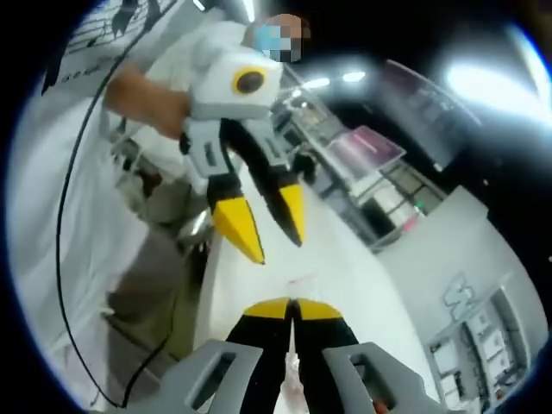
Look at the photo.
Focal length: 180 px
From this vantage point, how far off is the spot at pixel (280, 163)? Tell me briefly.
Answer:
Looks like 154 millimeters.
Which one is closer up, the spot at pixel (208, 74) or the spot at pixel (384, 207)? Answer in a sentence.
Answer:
It looks like the spot at pixel (208, 74) is nearer.
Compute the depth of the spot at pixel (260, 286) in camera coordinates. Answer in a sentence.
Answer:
It's 153 millimeters away.
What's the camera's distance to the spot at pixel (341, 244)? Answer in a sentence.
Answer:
It's roughly 497 millimeters from the lens.
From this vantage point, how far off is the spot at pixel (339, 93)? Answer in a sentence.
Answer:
I'd estimate 3487 millimeters.
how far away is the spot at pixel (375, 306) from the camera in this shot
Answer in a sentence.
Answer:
The spot at pixel (375, 306) sits about 391 millimeters away.
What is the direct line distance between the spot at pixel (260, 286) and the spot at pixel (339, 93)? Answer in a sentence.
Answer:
They're about 4581 millimeters apart.
